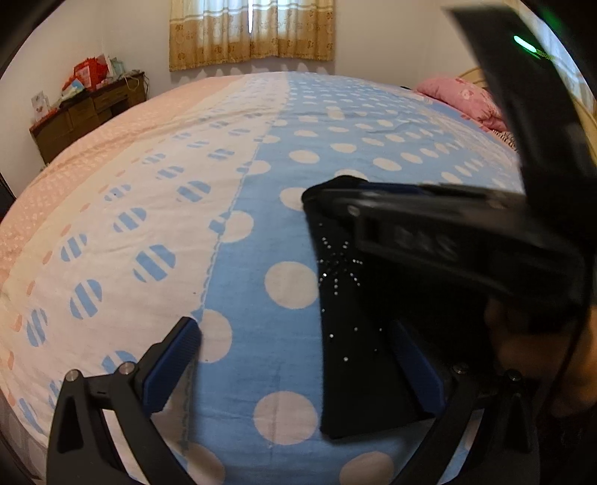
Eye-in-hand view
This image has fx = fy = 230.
What's the camera depth reading for the surface at <283, 128>?
A. 0.15 meters
B. 0.28 meters
C. 0.95 meters
D. 0.51 meters
B. 0.28 meters

Where along the depth axis is the surface at <231, 293>, counting from the camera?
A. 0.05 meters
B. 0.03 meters
C. 0.08 meters
D. 0.12 meters
D. 0.12 meters

Depth to the surface at <252, 340>, please.
A. 0.06 meters
B. 0.11 meters
C. 0.02 meters
D. 0.04 meters
B. 0.11 meters

distance the surface at <283, 128> and the surface at <338, 68>
A. 2.09 meters
B. 0.50 meters
C. 1.02 meters
A. 2.09 meters

Tell me which of the surface at <154, 190> and the surface at <338, 68> is more distant from the lens.
A. the surface at <154, 190>
B. the surface at <338, 68>
B. the surface at <338, 68>

Quick one: depth of the surface at <209, 194>?
A. 0.17 meters
B. 0.33 meters
A. 0.17 meters

Estimate depth: the surface at <478, 233>.
A. 0.22 meters
B. 0.09 meters
C. 0.06 meters
D. 0.14 meters
C. 0.06 meters

